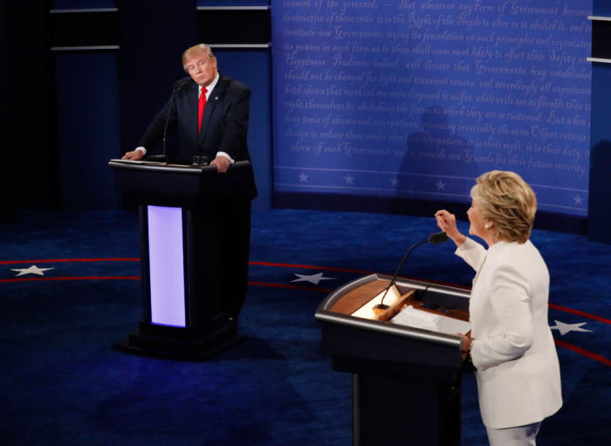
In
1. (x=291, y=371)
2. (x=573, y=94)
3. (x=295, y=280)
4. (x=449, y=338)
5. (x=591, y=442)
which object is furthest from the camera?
(x=573, y=94)

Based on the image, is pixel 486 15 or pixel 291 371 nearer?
pixel 291 371

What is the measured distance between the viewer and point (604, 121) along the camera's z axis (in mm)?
8578

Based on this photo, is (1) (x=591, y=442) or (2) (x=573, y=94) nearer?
(1) (x=591, y=442)

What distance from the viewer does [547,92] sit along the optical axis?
9141mm

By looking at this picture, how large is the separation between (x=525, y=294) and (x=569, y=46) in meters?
6.55

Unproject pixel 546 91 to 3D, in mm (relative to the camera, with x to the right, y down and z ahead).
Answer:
(2286, -1248, 9141)

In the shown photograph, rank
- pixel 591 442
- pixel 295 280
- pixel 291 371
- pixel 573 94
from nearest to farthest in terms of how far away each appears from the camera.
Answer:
1. pixel 591 442
2. pixel 291 371
3. pixel 295 280
4. pixel 573 94

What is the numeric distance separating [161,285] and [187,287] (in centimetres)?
19

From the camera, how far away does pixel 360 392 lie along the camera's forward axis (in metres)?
3.38

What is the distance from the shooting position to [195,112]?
6.01 meters

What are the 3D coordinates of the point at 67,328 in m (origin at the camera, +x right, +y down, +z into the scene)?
(-1.58, 0.70, 6.42)

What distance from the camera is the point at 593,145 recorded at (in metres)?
8.68

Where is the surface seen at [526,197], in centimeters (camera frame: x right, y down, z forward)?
(69, -8, 299)

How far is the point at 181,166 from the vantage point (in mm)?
5535

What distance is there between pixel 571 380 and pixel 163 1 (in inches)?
246

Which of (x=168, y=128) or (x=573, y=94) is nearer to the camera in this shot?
(x=168, y=128)

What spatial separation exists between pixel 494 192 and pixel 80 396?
3.05m

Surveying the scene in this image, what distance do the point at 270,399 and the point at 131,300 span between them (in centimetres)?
221

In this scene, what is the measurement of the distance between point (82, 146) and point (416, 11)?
12.4 feet

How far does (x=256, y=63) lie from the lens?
32.9 feet

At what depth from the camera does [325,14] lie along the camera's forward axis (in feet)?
33.0

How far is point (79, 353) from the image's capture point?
5.93 meters
